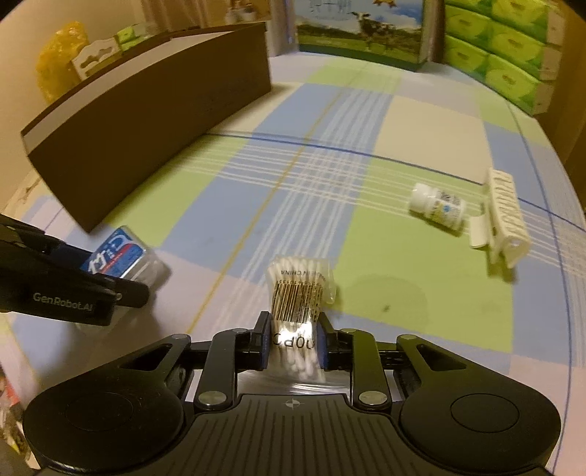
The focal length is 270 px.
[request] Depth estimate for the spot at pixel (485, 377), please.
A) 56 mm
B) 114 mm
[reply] A
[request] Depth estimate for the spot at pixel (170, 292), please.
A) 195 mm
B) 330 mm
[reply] A
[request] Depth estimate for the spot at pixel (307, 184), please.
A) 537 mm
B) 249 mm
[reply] B
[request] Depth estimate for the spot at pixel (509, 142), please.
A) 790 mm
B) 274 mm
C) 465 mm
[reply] B
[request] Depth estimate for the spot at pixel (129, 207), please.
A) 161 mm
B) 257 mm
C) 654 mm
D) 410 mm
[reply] B
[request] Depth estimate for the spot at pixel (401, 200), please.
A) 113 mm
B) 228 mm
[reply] B
